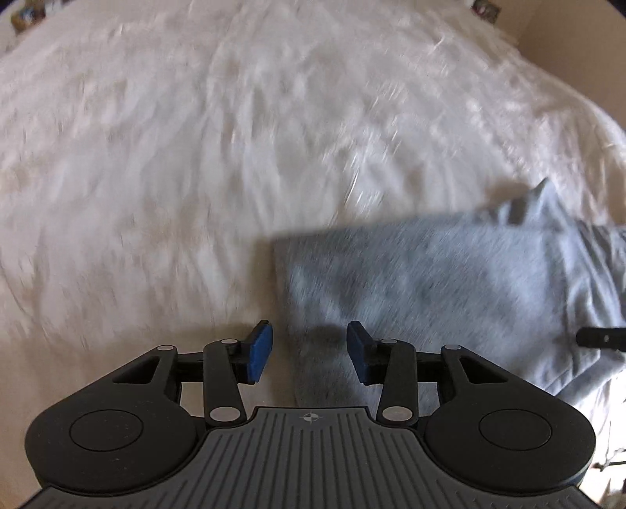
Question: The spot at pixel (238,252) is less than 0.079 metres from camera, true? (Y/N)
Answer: N

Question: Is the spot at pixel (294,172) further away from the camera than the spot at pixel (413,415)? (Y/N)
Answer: Y

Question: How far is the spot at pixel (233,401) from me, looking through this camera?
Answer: Maybe 0.066 metres.

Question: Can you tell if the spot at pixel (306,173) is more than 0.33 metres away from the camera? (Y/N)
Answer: N

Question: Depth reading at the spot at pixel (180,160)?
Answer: I'd say 0.186 metres.

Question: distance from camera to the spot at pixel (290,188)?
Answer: Its depth is about 0.192 metres.

